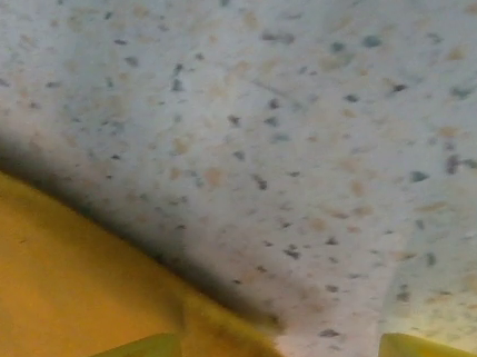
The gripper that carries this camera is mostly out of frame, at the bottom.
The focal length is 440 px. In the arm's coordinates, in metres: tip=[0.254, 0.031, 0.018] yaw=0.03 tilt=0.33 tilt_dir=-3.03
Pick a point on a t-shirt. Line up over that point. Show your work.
T-shirt: at (27, 278)
Going straight down, the gripper lands at: (292, 324)
Offset right in the picture ≈ -0.075 m
Offset up in the picture ≈ -0.001 m
Picture right, in the arm's axes = (cos(yaw), sin(yaw)) = (cos(0.03), sin(0.03)) = (1.000, 0.030)
Picture up, in the arm's axes = (-sin(yaw), cos(yaw)) = (-0.030, 1.000)
Move = offset right × picture right + offset up × picture up = -0.075 × (1.000, 0.030) + (-0.001) × (-0.030, 1.000) = (-0.075, -0.003) m
Target = tip + move = (0.254, 0.031) + (-0.075, -0.003) = (0.179, 0.028) m
Length of the move = √((-0.075)² + (-0.003)²) = 0.075 m
Lined up before moving (within 0.02 m)? 0.075 ≥ 0.02, so no
